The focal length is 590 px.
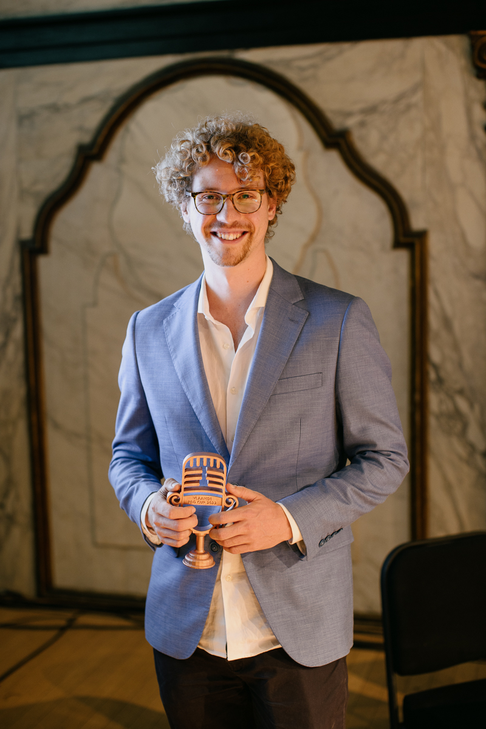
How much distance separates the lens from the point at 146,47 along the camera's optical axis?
3.13 m

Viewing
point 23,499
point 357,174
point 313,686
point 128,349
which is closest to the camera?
point 313,686

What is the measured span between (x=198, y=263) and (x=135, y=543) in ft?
5.36

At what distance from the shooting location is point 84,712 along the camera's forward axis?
8.43 ft

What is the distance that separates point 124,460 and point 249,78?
224 centimetres

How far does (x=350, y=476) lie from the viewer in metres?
1.40

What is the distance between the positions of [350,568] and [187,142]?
1167 millimetres

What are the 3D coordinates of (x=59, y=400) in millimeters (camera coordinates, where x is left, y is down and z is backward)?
(1074, 208, -3461)

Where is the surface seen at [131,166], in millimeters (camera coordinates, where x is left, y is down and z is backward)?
(605, -1073, -3215)

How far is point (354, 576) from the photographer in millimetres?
3137

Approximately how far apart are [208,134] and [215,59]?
5.97 feet

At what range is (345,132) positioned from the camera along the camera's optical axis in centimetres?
296

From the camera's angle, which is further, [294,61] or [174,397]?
[294,61]

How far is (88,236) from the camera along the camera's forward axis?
3.32m

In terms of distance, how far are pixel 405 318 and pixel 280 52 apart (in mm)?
1488

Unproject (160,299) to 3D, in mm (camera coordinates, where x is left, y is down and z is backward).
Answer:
(462, -364, -3299)

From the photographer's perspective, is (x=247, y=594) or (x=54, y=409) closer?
(x=247, y=594)

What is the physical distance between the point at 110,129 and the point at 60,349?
1.25 m

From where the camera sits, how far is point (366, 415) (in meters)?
1.42

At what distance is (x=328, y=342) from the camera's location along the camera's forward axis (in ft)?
4.68

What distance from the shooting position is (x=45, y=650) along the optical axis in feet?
10.0

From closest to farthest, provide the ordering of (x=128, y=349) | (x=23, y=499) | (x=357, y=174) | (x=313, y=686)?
(x=313, y=686)
(x=128, y=349)
(x=357, y=174)
(x=23, y=499)

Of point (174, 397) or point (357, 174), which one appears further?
point (357, 174)
